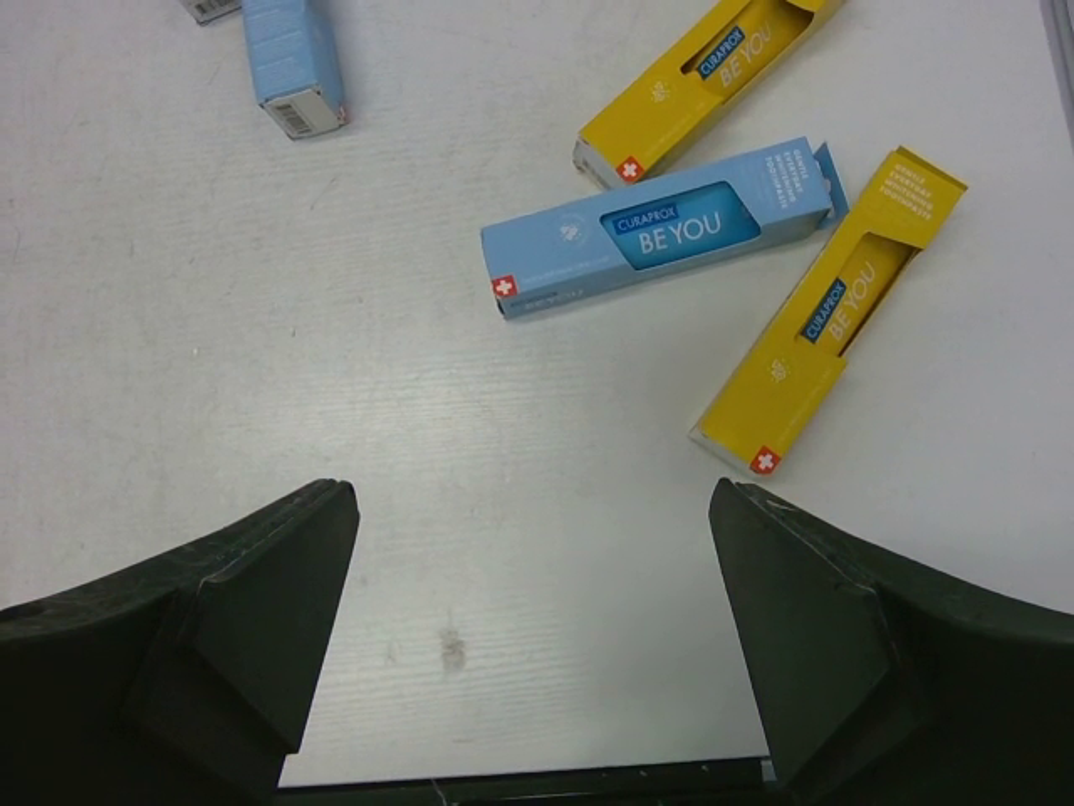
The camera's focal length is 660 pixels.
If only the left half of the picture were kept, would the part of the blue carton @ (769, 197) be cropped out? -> yes
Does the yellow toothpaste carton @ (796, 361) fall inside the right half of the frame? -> yes
